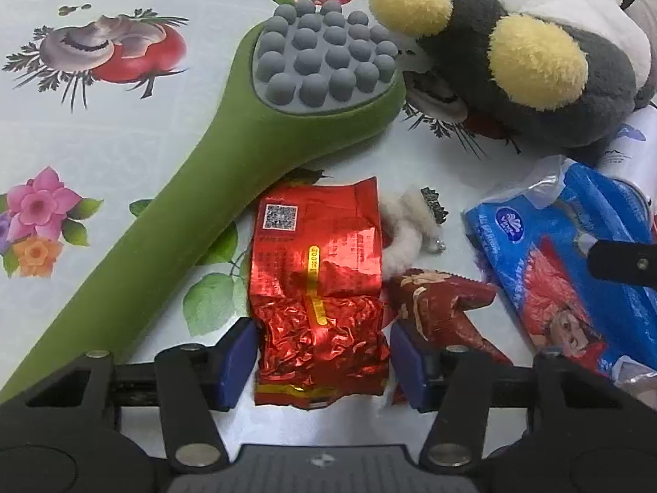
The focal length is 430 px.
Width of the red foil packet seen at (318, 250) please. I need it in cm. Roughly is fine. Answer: 5 cm
